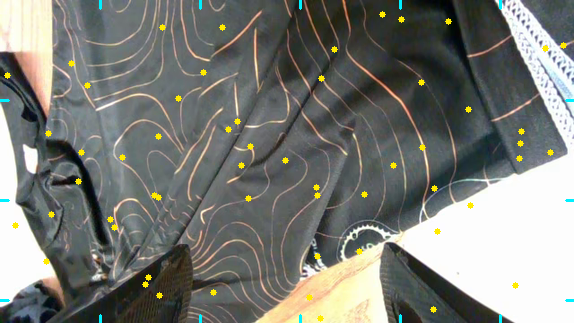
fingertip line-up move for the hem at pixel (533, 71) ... Right: 0.084 metres / up: 0.058 metres
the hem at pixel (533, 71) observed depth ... 0.097 metres
